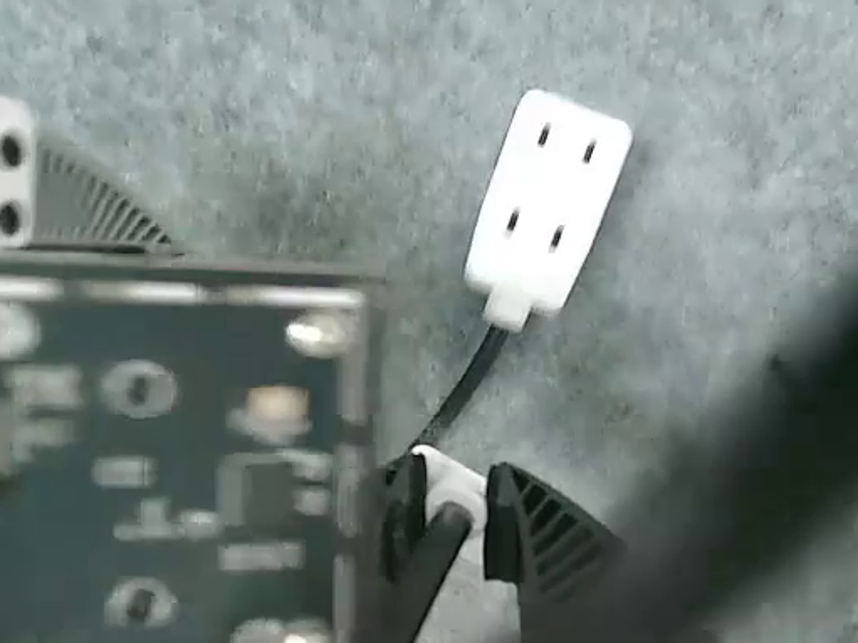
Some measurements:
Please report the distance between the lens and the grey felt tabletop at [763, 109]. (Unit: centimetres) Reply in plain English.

The camera is separated from the grey felt tabletop at [763, 109] by 21.1cm.

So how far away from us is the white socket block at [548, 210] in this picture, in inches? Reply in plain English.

Relative to the camera, the white socket block at [548, 210] sits at a depth of 7.5in.

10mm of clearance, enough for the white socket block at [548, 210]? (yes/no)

No.

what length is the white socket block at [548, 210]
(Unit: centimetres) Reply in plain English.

Lengthwise, the white socket block at [548, 210] comes in at around 5.9cm.

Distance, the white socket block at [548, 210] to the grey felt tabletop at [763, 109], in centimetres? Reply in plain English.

The direct distance between the white socket block at [548, 210] and the grey felt tabletop at [763, 109] works out to 7.2cm.

